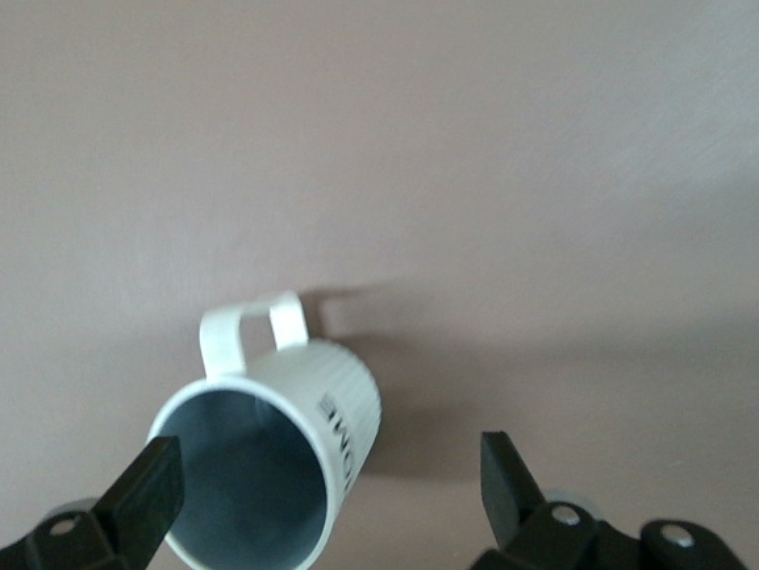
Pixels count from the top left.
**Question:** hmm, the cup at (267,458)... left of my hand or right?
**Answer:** Left.

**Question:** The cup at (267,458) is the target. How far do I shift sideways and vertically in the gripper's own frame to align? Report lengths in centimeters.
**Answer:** The gripper should go 3.9 centimeters to the left and 5.2 centimeters down.

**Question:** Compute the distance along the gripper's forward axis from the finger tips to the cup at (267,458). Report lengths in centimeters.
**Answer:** Still 8.6 centimeters.

